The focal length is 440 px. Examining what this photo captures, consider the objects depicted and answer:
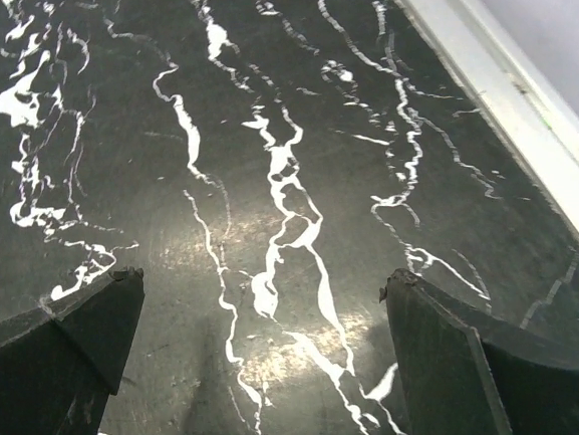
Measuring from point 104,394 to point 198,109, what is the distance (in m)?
0.171

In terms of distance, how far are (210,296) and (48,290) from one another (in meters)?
0.081

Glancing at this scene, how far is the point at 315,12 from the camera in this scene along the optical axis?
0.891 ft

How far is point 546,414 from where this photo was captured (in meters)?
0.060

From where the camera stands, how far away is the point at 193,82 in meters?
0.256

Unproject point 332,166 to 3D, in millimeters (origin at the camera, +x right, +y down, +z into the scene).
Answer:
(22, -26, 226)

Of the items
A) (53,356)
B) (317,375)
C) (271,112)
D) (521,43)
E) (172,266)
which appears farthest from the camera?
(521,43)

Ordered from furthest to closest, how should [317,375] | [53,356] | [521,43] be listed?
[521,43] → [317,375] → [53,356]

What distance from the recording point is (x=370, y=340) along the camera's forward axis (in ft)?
0.620

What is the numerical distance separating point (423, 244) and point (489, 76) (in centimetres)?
10.9

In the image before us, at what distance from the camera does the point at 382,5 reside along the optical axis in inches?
10.63

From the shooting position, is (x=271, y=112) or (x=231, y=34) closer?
(x=271, y=112)

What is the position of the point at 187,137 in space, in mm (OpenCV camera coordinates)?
(-57, -44, 241)

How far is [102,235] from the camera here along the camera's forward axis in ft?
0.721

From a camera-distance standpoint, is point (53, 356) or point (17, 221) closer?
point (53, 356)

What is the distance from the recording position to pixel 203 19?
277 millimetres

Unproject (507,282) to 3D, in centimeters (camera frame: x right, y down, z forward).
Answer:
(9.8, 2.9, 19.5)

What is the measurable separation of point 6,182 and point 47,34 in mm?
110

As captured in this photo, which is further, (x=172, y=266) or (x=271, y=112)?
(x=271, y=112)

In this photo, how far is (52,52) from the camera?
276mm

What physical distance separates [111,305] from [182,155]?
12.9 centimetres

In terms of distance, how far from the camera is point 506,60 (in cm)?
25.0

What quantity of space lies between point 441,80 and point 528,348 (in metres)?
0.196
